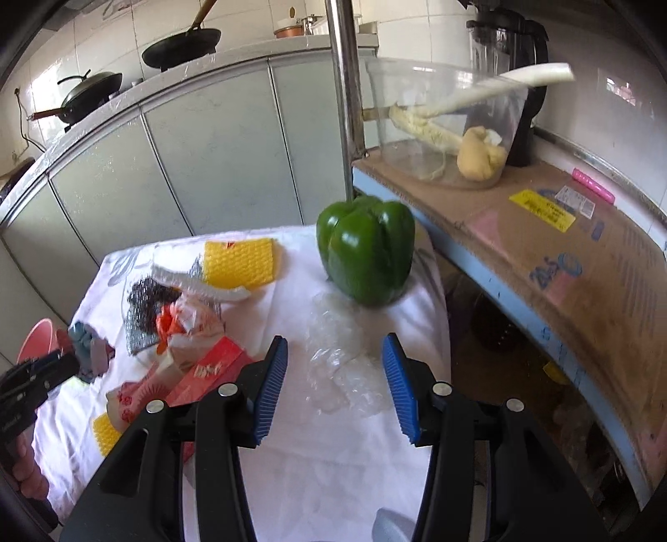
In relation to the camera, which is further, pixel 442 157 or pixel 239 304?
pixel 442 157

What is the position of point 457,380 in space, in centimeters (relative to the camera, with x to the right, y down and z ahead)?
(27.1, 23.0, 48.9)

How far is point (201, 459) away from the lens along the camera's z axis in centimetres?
4.5

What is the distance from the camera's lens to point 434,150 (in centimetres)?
32.3

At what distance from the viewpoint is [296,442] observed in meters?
0.154

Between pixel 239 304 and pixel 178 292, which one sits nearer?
pixel 178 292

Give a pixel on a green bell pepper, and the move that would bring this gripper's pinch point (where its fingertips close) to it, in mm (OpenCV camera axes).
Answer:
(367, 254), offset (22, -52, 51)

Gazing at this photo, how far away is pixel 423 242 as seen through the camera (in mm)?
267

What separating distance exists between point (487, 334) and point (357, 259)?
0.502 m

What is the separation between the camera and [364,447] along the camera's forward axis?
14.7 centimetres

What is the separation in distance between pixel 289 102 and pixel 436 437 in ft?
2.781

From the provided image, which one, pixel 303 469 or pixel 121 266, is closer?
pixel 303 469

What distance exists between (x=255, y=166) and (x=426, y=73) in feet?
2.060

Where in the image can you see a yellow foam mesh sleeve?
(240, 263)

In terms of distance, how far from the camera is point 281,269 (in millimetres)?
265

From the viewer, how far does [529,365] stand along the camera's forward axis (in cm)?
45.7

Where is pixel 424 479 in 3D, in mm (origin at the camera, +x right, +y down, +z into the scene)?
(57, 129, 118)

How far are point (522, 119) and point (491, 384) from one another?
1.743 feet

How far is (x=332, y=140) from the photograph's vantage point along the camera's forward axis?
0.804 meters
